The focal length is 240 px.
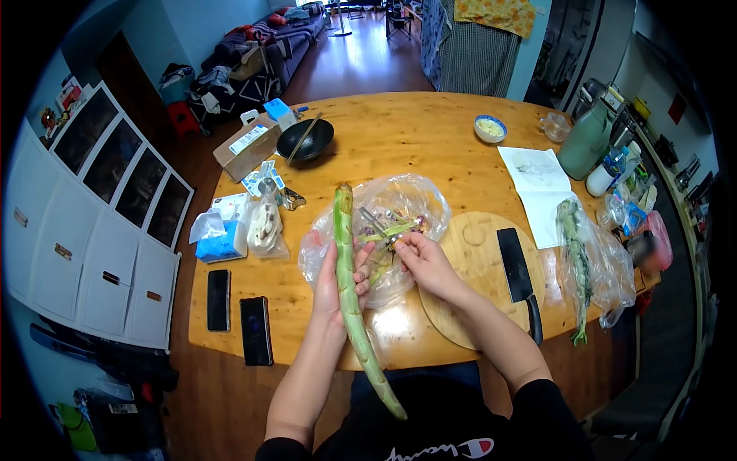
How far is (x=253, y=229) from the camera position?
1.740ft

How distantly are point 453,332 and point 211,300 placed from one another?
59.8cm

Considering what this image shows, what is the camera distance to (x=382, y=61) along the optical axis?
7.732 ft

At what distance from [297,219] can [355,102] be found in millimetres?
525

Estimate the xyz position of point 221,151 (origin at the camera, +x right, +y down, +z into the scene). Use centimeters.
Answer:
(-47.6, -28.4, 63.2)

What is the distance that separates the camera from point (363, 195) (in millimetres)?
538

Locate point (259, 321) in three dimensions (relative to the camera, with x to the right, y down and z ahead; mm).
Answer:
(-247, 192, 484)

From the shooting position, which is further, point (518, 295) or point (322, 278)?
point (518, 295)

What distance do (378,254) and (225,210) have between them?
0.430m

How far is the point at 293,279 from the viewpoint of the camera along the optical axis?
1.755ft

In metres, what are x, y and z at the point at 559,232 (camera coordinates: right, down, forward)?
(0.543, -0.015, 0.502)

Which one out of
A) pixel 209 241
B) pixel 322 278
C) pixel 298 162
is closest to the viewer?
pixel 322 278

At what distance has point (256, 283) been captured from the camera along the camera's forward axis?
535mm

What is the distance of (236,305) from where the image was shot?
51.8cm

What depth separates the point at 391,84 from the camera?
2.206 metres

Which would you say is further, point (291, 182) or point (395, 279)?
point (291, 182)

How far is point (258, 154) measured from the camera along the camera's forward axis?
0.679m

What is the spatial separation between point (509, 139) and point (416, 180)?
474mm

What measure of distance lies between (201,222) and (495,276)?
0.714m

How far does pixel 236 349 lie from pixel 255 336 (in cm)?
7.7

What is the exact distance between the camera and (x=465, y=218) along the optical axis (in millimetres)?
541

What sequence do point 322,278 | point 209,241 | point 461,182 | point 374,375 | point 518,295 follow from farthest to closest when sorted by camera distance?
point 461,182, point 209,241, point 518,295, point 322,278, point 374,375
